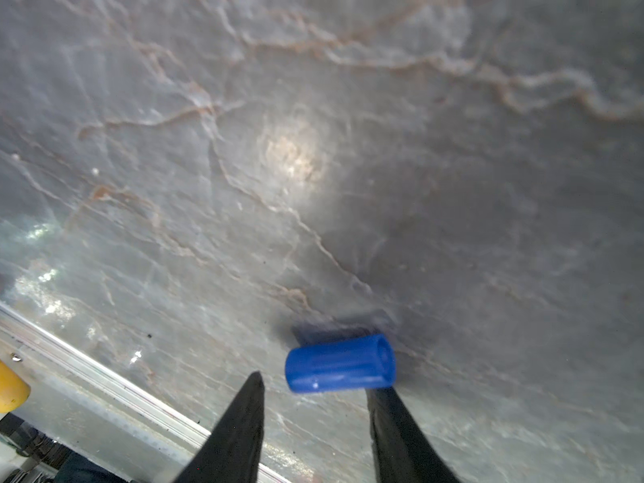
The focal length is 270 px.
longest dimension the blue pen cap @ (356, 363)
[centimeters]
3.6
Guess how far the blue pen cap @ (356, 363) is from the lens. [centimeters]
8.0
